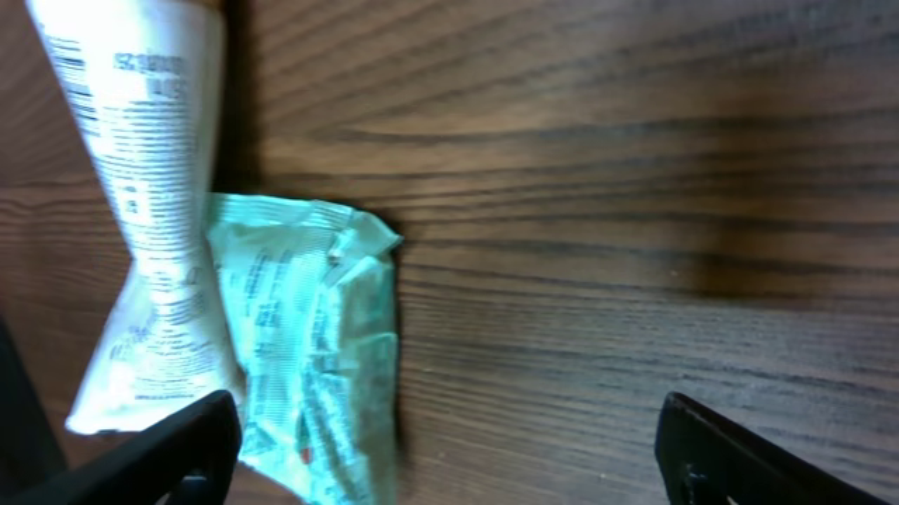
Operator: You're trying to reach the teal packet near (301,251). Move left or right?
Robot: left
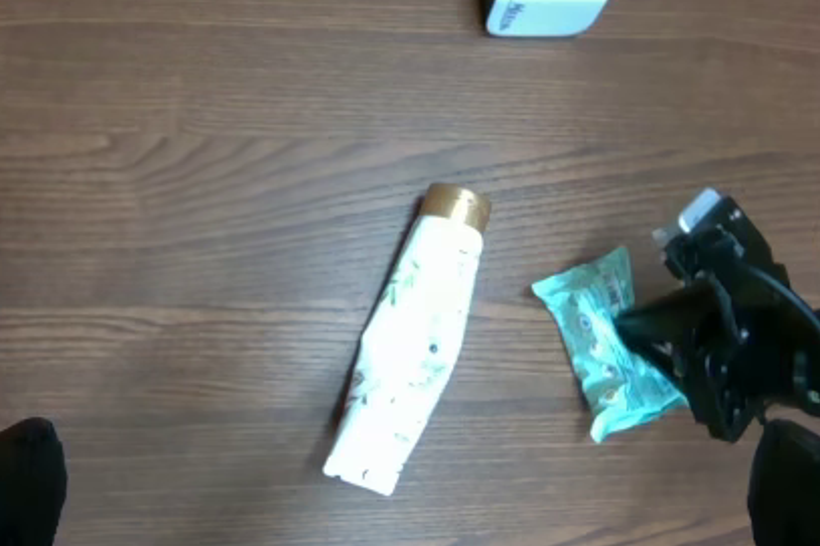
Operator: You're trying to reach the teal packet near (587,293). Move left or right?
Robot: right
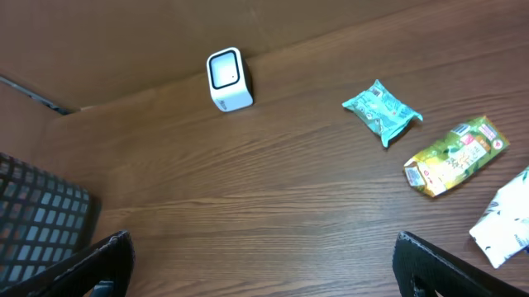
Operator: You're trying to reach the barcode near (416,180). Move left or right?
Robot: right
